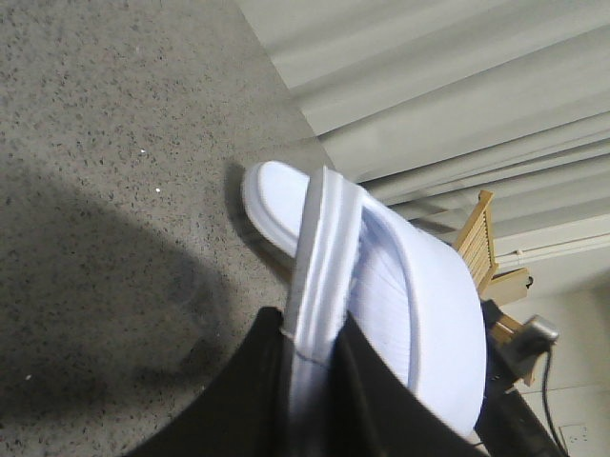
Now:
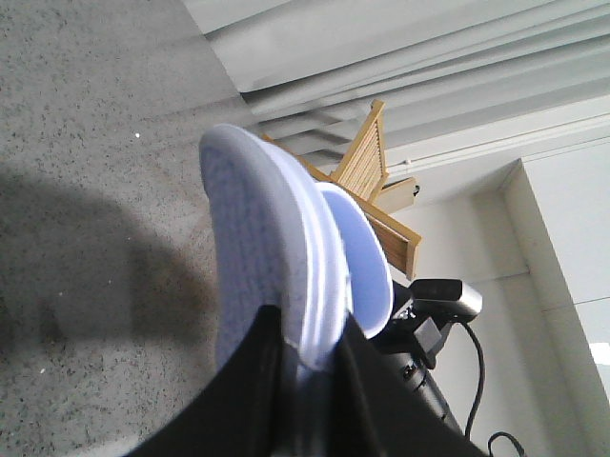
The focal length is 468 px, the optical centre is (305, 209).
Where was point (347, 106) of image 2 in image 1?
[452, 196]
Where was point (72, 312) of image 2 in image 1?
hidden
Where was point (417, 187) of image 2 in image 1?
[531, 278]
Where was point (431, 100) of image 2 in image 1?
[542, 189]
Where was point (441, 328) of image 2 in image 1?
moved
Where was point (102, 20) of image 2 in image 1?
[244, 135]
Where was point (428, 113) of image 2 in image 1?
[539, 203]
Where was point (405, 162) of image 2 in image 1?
[516, 252]
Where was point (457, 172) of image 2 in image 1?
[575, 264]
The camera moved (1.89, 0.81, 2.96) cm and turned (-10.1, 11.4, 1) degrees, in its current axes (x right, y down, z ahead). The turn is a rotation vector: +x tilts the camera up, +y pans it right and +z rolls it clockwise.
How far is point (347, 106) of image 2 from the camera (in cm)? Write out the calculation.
Match in image 1: (452, 196)
Lens distortion: small
With the camera's turn undone = (452, 196) rotated by (10.1, -11.4, -1) degrees = (355, 112)
Parallax in x = 355 - 347 = 8 px, too small to triangulate
Depth by eye ≈ 109.7 cm
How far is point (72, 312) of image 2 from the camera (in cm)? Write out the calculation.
Match in image 1: hidden, so can't triangulate
Depth by eye ≈ 29.8 cm
